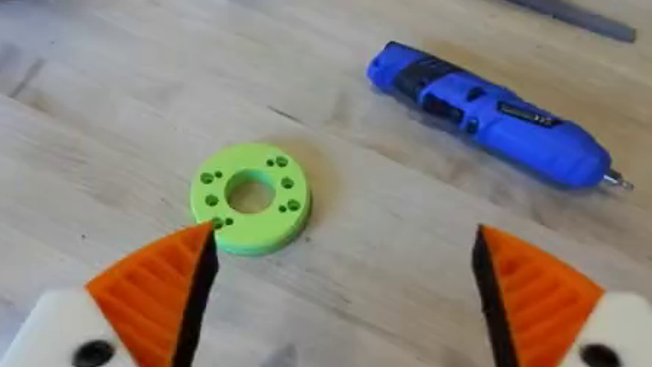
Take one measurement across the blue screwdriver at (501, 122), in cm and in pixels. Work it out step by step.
Physical span ≈ 4.7 cm
Edge pixels: (488, 150), (516, 95)
Span in the image = √((516 − 488)² + (150 − 95)²) = 62 px
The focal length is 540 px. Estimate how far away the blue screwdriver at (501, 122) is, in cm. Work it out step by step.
Distance from the camera = focal length × physical span ÷ span in the image = 540 × 4.7 ÷ 62 = 40.9 cm
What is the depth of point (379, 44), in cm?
48.9
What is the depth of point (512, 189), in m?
0.433
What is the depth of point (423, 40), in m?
0.495
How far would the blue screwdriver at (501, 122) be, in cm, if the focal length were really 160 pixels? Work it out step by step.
Distance from the camera = focal length × physical span ÷ span in the image = 160 × 4.7 ÷ 62 = 12.1 cm
